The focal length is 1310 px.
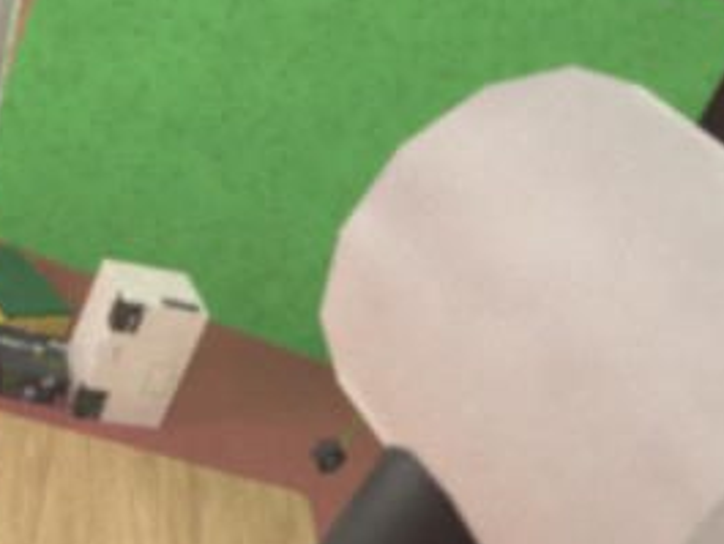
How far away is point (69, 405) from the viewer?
1.134m

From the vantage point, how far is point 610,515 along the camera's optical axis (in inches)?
9.10

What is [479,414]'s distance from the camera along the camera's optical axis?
0.856 ft

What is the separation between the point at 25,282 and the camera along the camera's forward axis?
1.205 m

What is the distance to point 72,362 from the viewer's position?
3.758ft

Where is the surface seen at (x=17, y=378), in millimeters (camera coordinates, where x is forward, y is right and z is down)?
(1098, -287, 89)

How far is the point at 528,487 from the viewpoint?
9.78 inches

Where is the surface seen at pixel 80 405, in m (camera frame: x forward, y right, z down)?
(1.117, -0.239, 0.113)

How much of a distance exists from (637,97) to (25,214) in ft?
3.657

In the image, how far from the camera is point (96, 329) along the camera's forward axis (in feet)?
3.649

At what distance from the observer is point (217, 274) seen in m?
1.384

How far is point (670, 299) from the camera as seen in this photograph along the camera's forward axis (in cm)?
24.4

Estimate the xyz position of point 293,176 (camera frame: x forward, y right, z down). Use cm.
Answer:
(134.1, -7.0, -9.8)
